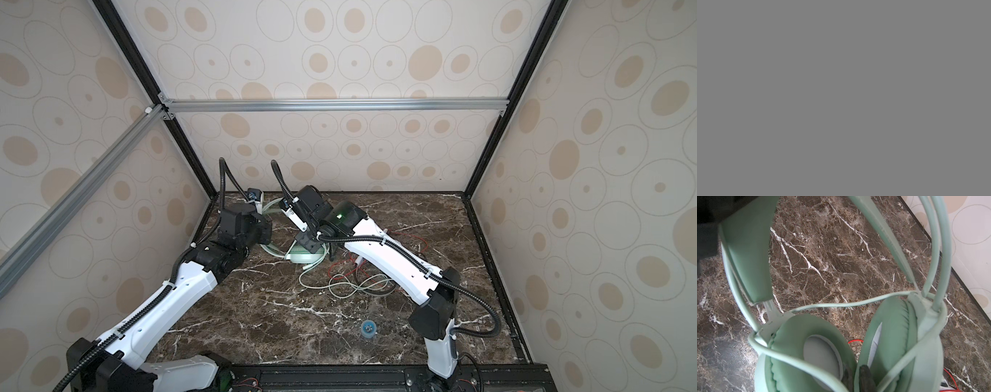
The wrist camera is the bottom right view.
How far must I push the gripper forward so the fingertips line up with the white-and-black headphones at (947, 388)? 11.1cm
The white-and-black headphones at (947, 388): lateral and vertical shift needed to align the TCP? right 18.7cm, then down 20.4cm
